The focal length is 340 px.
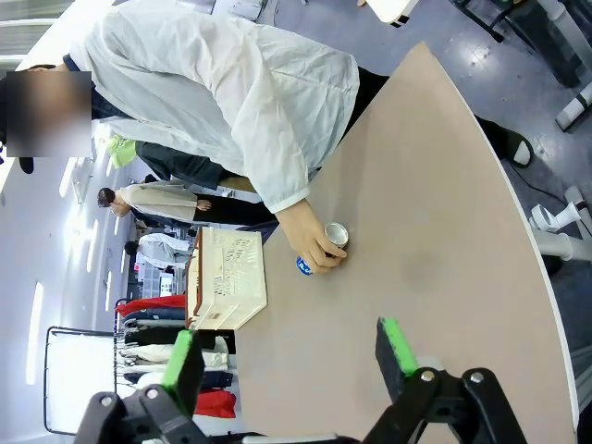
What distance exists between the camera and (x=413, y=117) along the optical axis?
47.6cm

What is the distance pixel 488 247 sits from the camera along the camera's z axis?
0.34 metres

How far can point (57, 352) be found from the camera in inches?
87.98

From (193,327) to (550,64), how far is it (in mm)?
1640

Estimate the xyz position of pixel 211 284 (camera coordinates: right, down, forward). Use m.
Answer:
(-0.245, 0.161, 0.935)

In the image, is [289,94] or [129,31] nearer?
[129,31]

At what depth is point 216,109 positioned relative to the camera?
70.7 centimetres

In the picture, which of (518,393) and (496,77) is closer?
(518,393)

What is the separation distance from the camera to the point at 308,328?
2.382ft

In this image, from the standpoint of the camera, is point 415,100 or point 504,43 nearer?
point 415,100

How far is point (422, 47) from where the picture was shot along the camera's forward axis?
1.503 ft

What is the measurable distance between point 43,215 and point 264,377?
3.56m

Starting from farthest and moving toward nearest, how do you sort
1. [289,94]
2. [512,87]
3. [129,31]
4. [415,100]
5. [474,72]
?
1. [474,72]
2. [512,87]
3. [289,94]
4. [129,31]
5. [415,100]

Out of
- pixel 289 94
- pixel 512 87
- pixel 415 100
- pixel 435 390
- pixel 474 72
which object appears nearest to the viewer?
pixel 435 390

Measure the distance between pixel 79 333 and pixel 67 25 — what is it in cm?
335.9

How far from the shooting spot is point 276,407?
33.62 inches

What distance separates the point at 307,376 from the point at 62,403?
263.8 cm

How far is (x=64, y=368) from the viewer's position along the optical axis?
2189 mm

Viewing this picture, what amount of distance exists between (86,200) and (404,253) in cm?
518.8

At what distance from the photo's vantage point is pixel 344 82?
761 mm

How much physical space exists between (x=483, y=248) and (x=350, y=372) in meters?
0.34

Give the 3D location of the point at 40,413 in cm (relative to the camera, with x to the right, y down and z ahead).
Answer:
(-275.3, 198.3, 239.0)

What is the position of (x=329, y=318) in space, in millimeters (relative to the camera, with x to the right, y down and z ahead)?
(68, 180, 650)
